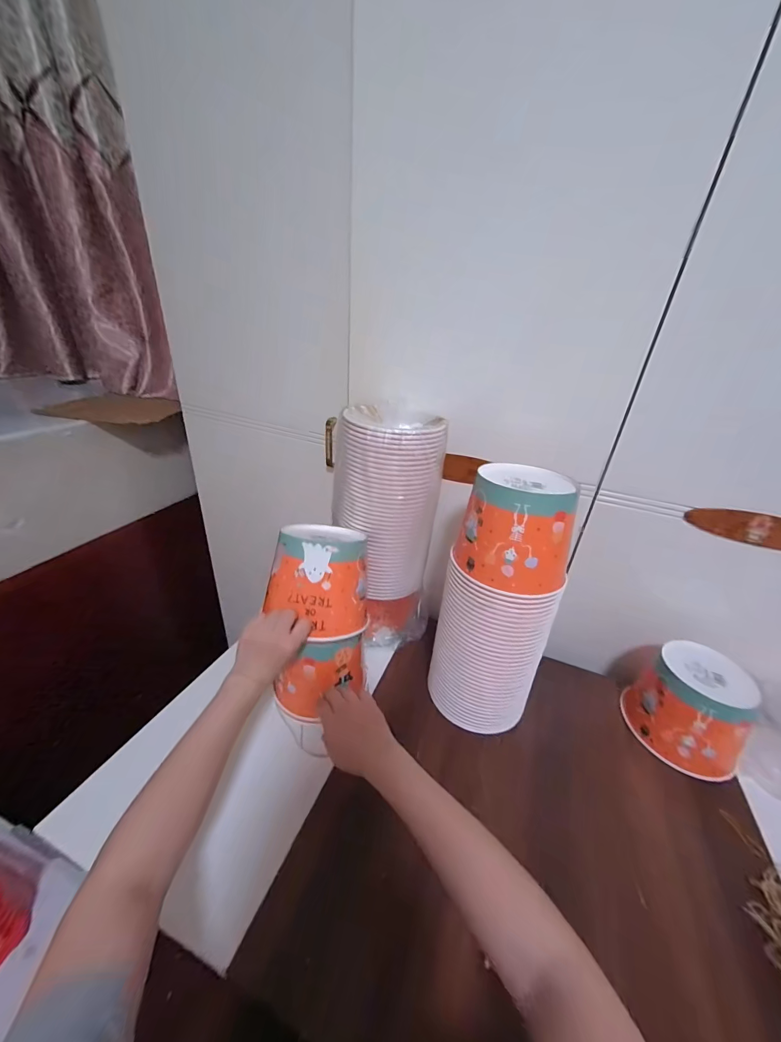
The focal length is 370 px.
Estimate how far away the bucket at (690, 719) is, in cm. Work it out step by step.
Edges: (619, 704), (761, 704)
True span: about 22.1 cm
Span in the image = 761 - 619 = 142 px
Depth = focal length * true span / span in the image = 370 * 22.1 / 142 = 57.6 cm
